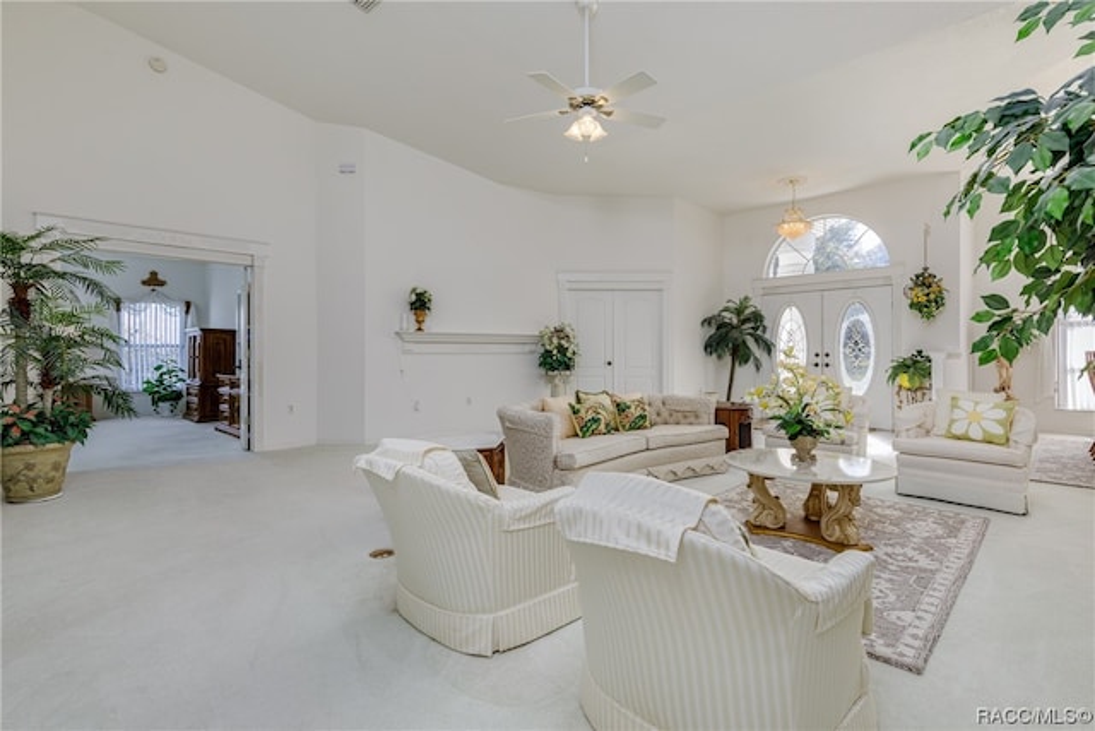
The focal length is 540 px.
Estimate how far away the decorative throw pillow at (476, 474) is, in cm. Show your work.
Edges: (467, 449), (493, 498)
Actual size: about 26.2 cm
Apparent size = sqrt((493 - 467)^2 + (498 - 449)^2) = 55 px
Distance from the camera = focal length * actual size / apparent size = 540 * 26.2 / 55 = 257.2 cm
